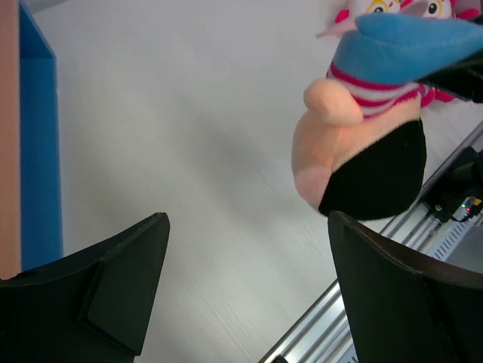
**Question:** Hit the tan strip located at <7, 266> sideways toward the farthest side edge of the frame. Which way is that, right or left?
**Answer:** right

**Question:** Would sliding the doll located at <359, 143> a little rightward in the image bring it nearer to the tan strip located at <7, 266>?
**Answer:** no

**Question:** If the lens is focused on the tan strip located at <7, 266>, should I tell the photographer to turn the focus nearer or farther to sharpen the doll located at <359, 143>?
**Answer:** nearer

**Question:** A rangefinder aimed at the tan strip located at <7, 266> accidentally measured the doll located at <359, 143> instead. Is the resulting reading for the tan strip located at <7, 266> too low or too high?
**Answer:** too low

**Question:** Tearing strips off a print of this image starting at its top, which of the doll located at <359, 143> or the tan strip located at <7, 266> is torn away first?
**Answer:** the doll

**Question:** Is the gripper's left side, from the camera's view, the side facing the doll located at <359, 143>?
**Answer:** no

